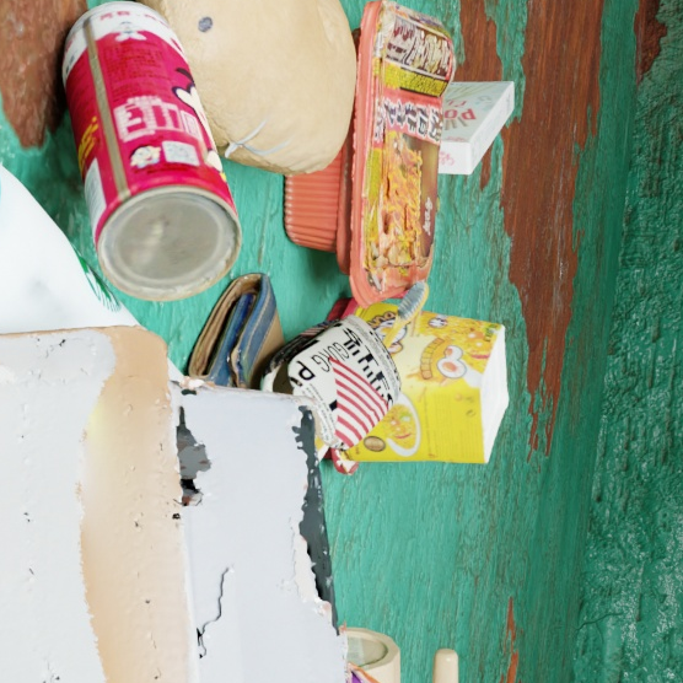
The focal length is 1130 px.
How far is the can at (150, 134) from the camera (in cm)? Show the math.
Edges: (120, 1), (180, 300)
Actual size ≈ 12.1 cm
Size in pixels = √((180 - 120)² + (300 - 1)²) = 305 px
Depth = focal length × actual size / size in pixels = 1130 × 12.1 / 305 = 44.8 cm
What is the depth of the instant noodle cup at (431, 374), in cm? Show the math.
Edges: (347, 451), (491, 451)
Actual size ≈ 10.5 cm
Size in pixels = 491 - 347 = 144 px
Depth = focal length × actual size / size in pixels = 1130 × 10.5 / 144 = 82.4 cm
